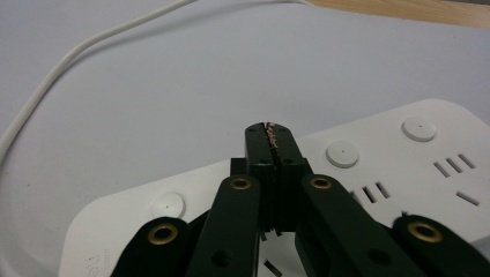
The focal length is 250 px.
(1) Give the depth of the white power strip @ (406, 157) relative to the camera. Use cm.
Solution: 11.6 cm
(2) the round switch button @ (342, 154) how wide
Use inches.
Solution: 0.6 in
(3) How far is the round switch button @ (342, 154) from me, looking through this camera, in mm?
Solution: 118 mm
